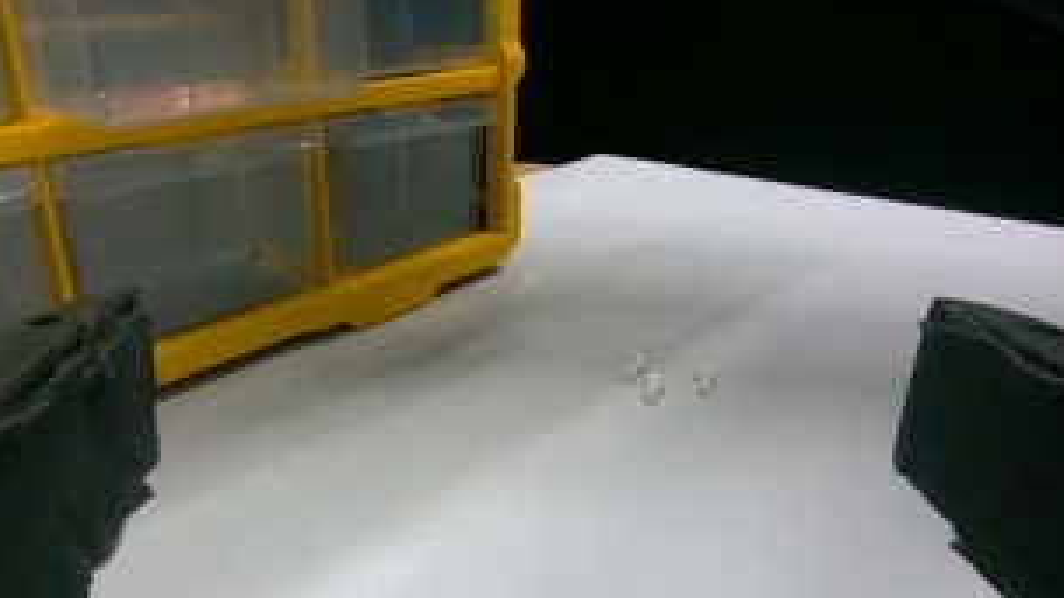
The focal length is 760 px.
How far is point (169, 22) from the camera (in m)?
0.289
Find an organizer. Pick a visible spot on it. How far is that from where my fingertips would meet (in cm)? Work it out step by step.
Where the fingertips would meet: pixel (519, 345), depth ≈ 11.4 cm
Organizer: pixel (183, 215), depth ≈ 31.6 cm
Ahead = object depth - fingertip depth = 31.6 - 11.4 = 20.2 cm
Right of the fingertips ≈ -12.2 cm
Down from the fingertips ≈ -4.1 cm
Total distance = √(ahead² + right² + down²) = √(20.2² + (-12.2)² + (-4.1)²) = 24.0 cm
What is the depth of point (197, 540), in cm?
24.2
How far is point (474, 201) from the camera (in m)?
0.443
